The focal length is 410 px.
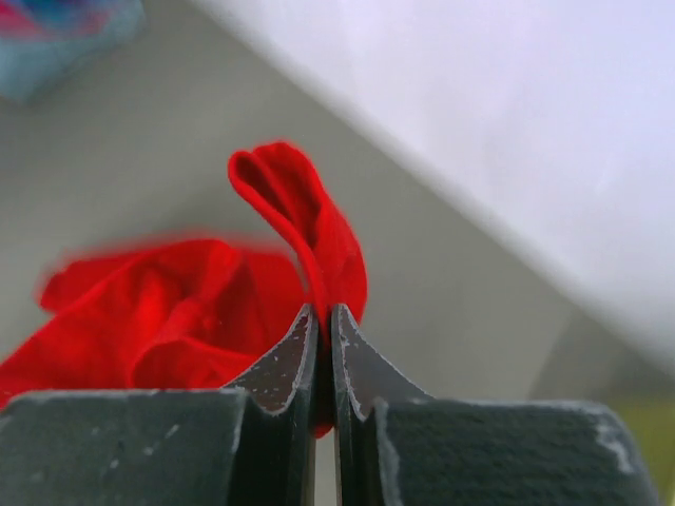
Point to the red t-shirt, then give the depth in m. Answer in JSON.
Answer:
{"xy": [190, 306], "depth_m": 0.378}

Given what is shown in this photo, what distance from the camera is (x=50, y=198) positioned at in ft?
1.469

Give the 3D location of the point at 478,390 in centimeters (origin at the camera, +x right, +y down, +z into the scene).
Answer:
(16.2, 15.4, 47.2)

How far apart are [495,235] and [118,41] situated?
1.791 feet

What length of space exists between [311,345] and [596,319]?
1.813 feet

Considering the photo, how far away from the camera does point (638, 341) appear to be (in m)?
0.520

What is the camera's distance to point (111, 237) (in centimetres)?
44.8

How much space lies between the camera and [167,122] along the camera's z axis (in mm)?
503

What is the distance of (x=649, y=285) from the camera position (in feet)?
1.465

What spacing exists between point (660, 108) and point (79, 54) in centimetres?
60.0

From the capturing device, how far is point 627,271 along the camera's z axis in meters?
0.452

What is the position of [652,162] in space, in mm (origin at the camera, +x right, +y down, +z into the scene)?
(269, -80, 349)

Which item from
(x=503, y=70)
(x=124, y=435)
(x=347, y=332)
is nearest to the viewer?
(x=124, y=435)

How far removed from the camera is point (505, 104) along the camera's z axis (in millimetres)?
393

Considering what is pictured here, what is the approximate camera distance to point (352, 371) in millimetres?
86

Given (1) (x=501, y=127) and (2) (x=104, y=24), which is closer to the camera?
(1) (x=501, y=127)

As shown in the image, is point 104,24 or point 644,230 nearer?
point 644,230

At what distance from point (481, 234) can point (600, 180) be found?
167 mm
